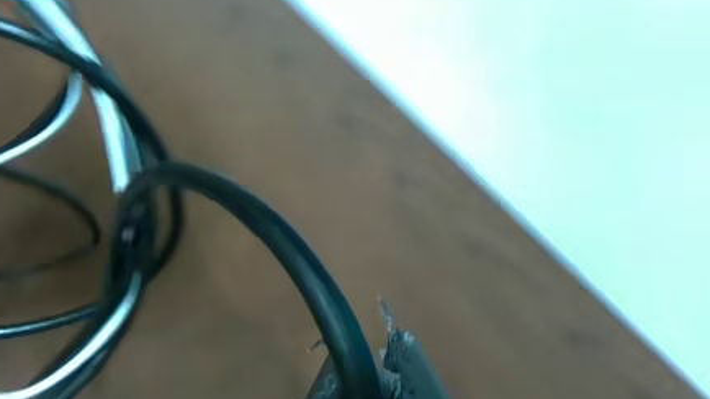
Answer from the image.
Guess how far the spot at pixel (511, 182) is from the lens. Answer in a sentence. Looking through the camera, the spot at pixel (511, 182) is about 61.4cm away.
which one is more distant the spot at pixel (563, 231) or the spot at pixel (215, 136)
Answer in a sentence. In this photo, of the spot at pixel (563, 231) and the spot at pixel (215, 136), the more distant one is the spot at pixel (563, 231).
Work out how far the spot at pixel (386, 58) is from the camera's viewpoint. Answer in a sentence. From where the picture was taken, the spot at pixel (386, 58) is about 65.8cm away.
Quick one: depth of the spot at pixel (290, 286)? Answer in a sentence. The scene depth at the spot at pixel (290, 286) is 43.0cm.
How far off is the spot at pixel (655, 98) from whoever took this picture? Answer in a sentence. Seen from the camera, the spot at pixel (655, 98) lies at a depth of 49.1cm.
